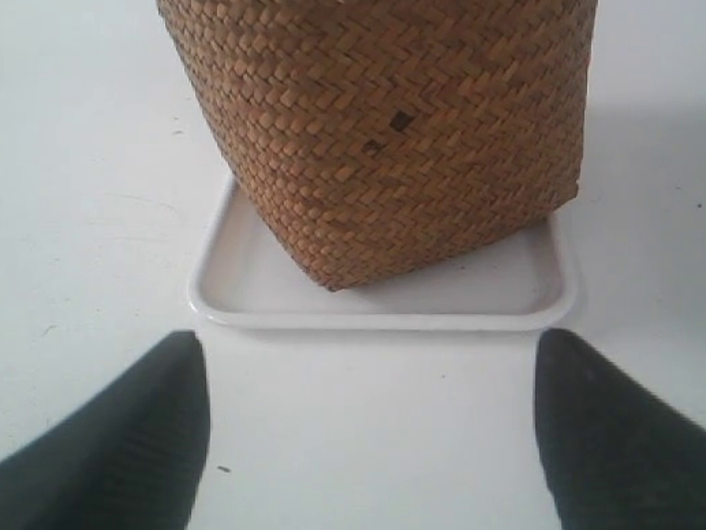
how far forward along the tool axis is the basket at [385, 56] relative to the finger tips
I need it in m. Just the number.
0.161
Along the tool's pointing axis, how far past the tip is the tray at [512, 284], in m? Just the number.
0.209
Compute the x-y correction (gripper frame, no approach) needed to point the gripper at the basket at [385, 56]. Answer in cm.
right: 1.1 / up: 3.4
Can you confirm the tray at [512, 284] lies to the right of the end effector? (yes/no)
Yes.
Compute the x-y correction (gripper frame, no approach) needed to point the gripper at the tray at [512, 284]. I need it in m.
right: 0.080 / down: 0.089
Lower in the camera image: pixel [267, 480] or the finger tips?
Pixel [267, 480].
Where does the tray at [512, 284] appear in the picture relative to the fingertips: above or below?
Above.
